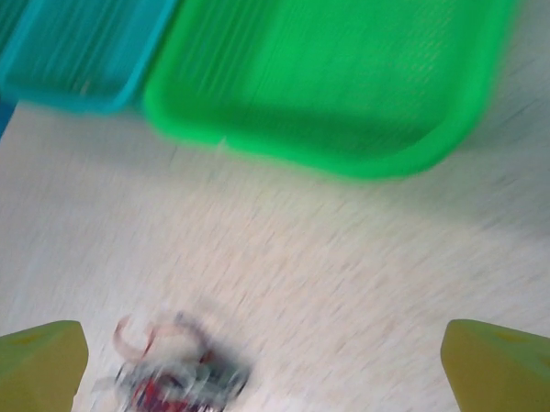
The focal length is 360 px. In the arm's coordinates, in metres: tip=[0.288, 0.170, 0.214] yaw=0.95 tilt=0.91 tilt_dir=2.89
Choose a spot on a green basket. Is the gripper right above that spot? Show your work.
Green basket: pixel (346, 77)
Where the gripper would land: (378, 340)
Error right in the picture ≈ 0.000 m
Error up in the picture ≈ 0.230 m
Picture right, in the arm's axes = (cos(yaw), sin(yaw)) = (cos(0.95), sin(0.95)) = (0.582, 0.813)
Picture up, in the arm's axes = (-sin(yaw), cos(yaw)) = (-0.813, 0.582)
Move = error right × picture right + error up × picture up = 0.000 × (0.582, 0.813) + 0.230 × (-0.813, 0.582) = (-0.187, 0.134) m
Target = tip + move = (0.288, 0.170) + (-0.187, 0.134) = (0.101, 0.304) m
Length of the move = √((-0.187)² + 0.134²) = 0.230 m
Lined up (within 0.02 m)? 0.230 ≥ 0.02, so no
